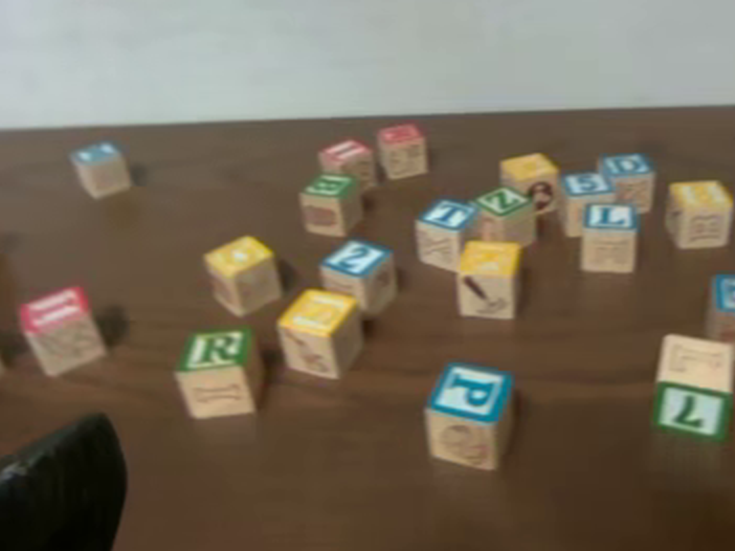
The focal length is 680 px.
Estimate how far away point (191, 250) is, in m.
0.451
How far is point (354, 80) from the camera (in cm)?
61.2
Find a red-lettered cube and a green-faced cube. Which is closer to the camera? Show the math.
Red-lettered cube: at (61, 332), depth ≈ 34.9 cm
Green-faced cube: at (220, 371), depth ≈ 31.2 cm
Compare the depths: 31.2 < 34.9
Closer: green-faced cube
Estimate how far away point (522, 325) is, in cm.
36.8
